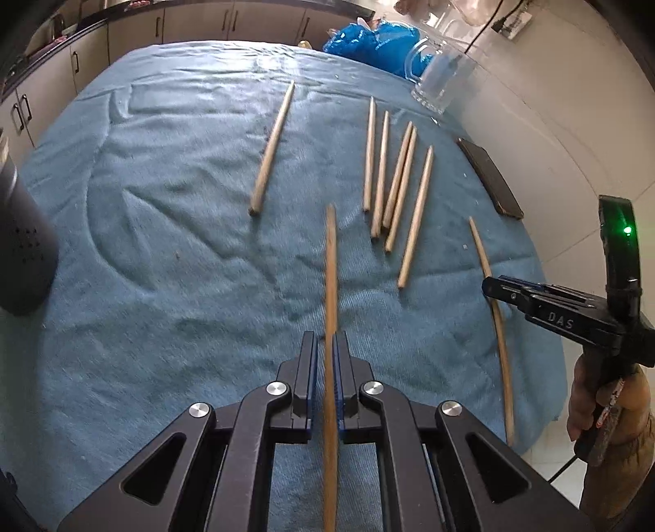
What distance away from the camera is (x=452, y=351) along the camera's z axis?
6.51 inches

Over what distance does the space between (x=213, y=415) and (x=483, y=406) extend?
7.79 inches

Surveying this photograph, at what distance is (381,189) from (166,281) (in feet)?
0.601

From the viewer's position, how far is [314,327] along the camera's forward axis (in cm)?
14.3

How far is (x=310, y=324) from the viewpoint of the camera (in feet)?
0.469

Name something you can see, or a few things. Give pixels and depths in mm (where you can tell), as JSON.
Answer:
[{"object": "blue cloth", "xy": [163, 245], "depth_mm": 132}, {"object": "blue plastic bag", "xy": [368, 41]}, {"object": "dark cylinder", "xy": [20, 245]}]

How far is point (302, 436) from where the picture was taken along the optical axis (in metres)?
0.061

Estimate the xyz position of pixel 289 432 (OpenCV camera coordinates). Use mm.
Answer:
(-10, 45, 61)

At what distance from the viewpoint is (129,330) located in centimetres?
10.5

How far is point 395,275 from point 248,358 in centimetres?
11.6

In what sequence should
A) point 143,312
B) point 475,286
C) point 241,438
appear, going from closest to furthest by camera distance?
1. point 241,438
2. point 143,312
3. point 475,286

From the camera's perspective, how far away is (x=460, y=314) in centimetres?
18.4

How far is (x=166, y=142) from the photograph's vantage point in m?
0.163

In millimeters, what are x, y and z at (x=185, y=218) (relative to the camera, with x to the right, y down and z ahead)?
(-91, -36, 144)

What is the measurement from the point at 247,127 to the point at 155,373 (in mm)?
211

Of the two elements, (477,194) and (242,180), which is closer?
(242,180)

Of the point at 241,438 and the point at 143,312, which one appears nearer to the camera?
the point at 241,438

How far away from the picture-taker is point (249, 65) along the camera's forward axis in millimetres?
262
